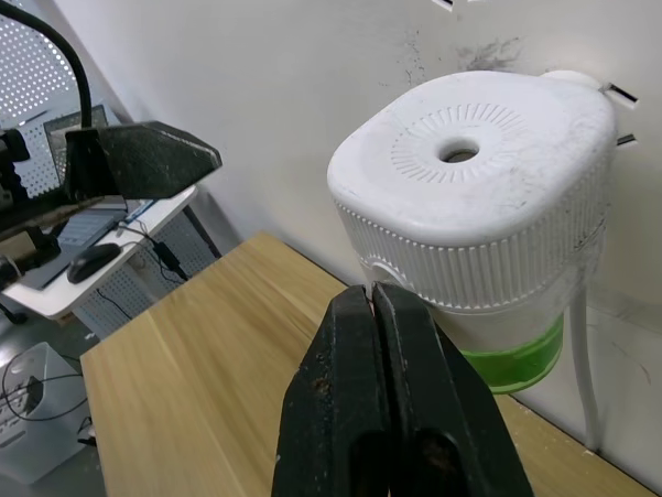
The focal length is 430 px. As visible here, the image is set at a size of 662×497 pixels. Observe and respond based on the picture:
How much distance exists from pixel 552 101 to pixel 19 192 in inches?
8.16

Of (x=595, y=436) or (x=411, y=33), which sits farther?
(x=595, y=436)

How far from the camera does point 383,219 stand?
86 mm

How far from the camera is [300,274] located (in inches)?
22.04

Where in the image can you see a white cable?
(584,365)

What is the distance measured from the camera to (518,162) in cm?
8.2

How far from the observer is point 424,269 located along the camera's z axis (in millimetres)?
84

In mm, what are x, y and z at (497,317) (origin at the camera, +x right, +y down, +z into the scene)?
(34, 14, 88)

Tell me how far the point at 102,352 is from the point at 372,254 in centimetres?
60.8

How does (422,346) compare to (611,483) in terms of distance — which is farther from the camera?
(611,483)

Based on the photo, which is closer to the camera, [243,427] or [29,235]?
[29,235]

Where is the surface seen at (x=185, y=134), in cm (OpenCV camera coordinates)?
(-5.1, -4.0, 15.1)

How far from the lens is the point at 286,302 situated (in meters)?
0.526

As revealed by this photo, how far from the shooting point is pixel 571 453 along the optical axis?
281mm

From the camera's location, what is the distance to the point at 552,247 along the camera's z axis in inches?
3.24

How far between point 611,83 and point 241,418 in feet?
1.314

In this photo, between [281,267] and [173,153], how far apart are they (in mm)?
444

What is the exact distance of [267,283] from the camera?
57.3cm
